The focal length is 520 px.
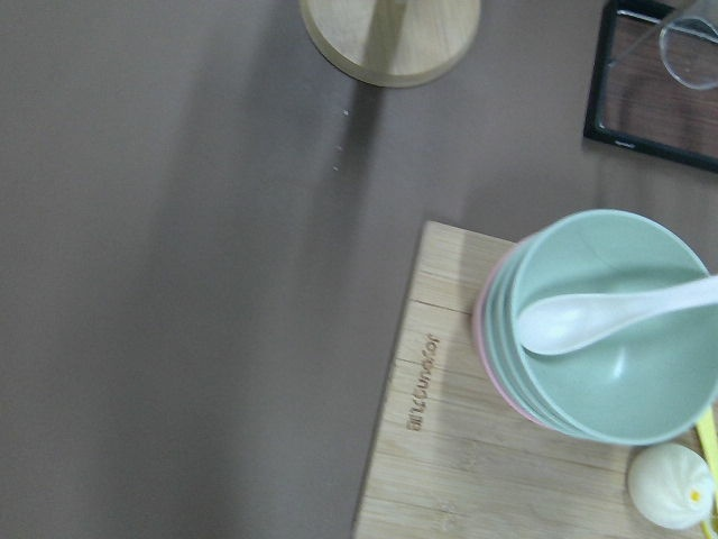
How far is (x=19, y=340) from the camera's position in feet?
1.169

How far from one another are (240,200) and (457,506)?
0.902 feet

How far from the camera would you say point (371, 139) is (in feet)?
1.354

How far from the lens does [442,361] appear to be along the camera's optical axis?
38.5cm

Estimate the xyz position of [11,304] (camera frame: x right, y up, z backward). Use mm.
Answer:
(-242, -26, -359)

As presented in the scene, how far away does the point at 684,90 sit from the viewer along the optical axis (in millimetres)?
455

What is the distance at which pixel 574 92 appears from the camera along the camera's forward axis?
446 millimetres

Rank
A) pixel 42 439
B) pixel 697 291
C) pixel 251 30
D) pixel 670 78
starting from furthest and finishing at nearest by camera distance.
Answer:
pixel 670 78 → pixel 251 30 → pixel 42 439 → pixel 697 291

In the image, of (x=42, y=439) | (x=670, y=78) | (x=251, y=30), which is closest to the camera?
(x=42, y=439)

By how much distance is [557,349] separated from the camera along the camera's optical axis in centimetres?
33.0

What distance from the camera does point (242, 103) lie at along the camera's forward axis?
40.2 centimetres

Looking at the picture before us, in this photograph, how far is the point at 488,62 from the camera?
438mm

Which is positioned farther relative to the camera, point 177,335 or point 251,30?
point 251,30

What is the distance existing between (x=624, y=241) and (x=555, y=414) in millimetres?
121

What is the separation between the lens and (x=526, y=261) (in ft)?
0.958

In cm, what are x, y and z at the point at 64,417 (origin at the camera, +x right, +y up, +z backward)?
(-20.2, -10.2, -35.4)

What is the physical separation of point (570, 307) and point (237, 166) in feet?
0.845

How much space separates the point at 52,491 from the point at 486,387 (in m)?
0.309

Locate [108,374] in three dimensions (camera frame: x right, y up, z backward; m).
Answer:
(-0.176, -0.074, -0.361)

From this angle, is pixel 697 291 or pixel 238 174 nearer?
pixel 697 291

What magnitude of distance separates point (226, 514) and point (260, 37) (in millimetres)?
358

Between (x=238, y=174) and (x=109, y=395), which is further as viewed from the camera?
(x=238, y=174)

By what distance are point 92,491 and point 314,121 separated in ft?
1.012
